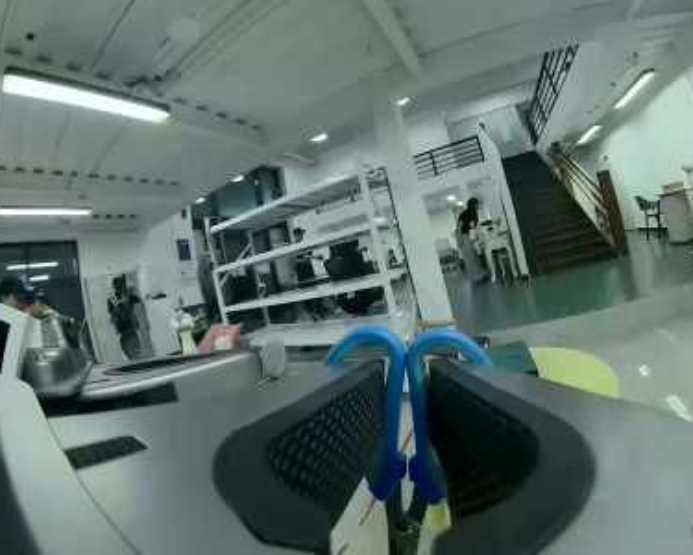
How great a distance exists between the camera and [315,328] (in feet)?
9.35

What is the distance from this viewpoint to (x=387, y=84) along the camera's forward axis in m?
2.14

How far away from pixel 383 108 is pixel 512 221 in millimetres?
2487

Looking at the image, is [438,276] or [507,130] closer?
[438,276]

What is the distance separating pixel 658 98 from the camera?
5.719ft

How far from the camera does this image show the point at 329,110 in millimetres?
2458

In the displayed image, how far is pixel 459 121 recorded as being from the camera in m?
5.52

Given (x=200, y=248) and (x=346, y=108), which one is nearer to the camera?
(x=346, y=108)

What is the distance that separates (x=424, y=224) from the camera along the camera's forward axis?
229.5cm

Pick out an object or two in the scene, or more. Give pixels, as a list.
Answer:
- scissors (403, 428)

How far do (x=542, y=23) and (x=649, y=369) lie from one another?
111.14 inches

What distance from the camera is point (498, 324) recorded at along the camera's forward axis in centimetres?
228.2

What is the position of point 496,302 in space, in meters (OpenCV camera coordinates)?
(1.669, 0.337, 2.894)

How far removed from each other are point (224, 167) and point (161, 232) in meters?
2.85

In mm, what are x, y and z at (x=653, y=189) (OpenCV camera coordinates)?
(4739, -1157, 2572)

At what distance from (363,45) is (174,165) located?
2.74 meters

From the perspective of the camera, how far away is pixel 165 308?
477.7 centimetres

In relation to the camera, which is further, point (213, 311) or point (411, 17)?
point (213, 311)
